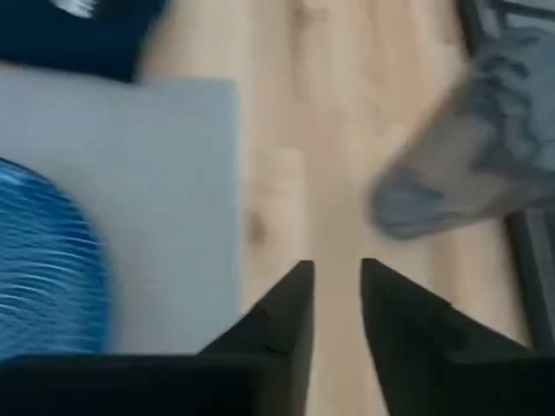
Measured left/right from the fingertips, the plate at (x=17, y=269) sits 7.4in left.
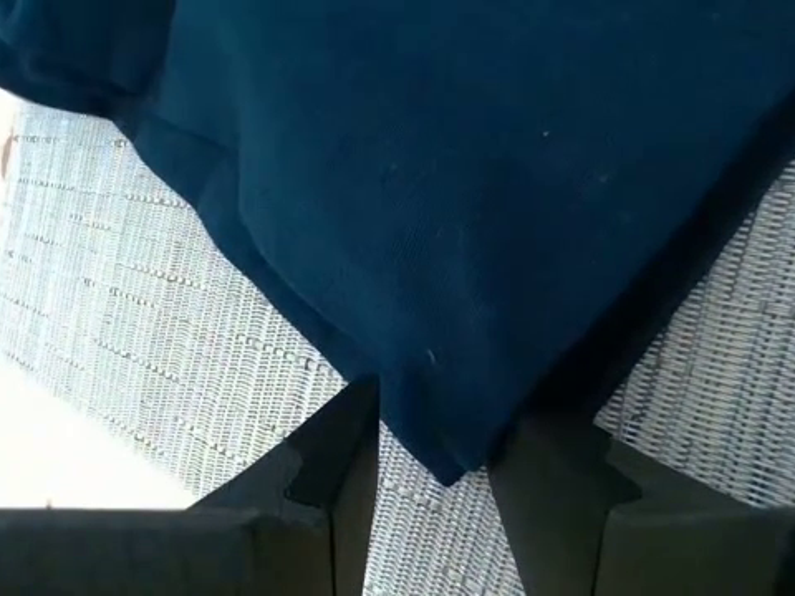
Measured left/right from the fingertips, the grey fabric at (x=762, y=398) sits 2.0in right.
